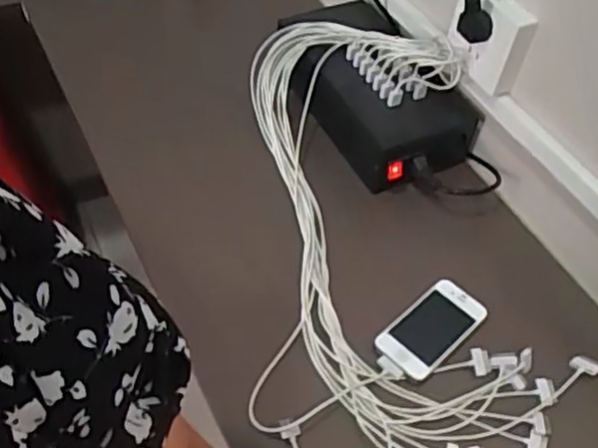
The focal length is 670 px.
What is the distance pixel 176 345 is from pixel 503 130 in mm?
527

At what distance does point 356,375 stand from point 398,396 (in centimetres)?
4.1

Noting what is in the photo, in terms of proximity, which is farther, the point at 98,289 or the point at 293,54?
the point at 293,54

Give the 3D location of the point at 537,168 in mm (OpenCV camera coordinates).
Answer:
(252, -59, 715)

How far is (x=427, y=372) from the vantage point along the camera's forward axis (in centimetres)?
60.8

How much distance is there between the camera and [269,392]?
57.8 cm

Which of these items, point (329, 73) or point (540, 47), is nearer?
point (540, 47)

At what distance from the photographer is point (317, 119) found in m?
0.82

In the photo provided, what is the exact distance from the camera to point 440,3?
30.86 inches

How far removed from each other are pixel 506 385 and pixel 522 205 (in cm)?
22.8

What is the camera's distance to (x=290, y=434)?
560mm

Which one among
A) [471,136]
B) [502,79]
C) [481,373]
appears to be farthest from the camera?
[471,136]

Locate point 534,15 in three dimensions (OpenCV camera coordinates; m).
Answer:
(0.224, -0.198, 0.644)

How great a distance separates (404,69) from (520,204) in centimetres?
19.9

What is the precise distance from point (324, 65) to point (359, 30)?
59mm

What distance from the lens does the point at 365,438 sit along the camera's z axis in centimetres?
57.3

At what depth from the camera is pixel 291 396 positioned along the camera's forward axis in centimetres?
57.5

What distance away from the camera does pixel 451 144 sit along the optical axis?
29.79 inches

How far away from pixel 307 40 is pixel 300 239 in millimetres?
256

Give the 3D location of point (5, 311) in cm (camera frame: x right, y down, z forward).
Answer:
(-8.9, 2.7, 20.3)

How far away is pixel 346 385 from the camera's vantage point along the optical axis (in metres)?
0.59

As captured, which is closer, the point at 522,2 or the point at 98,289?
the point at 98,289

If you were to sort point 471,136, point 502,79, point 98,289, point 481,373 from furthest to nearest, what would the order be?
point 471,136
point 502,79
point 481,373
point 98,289
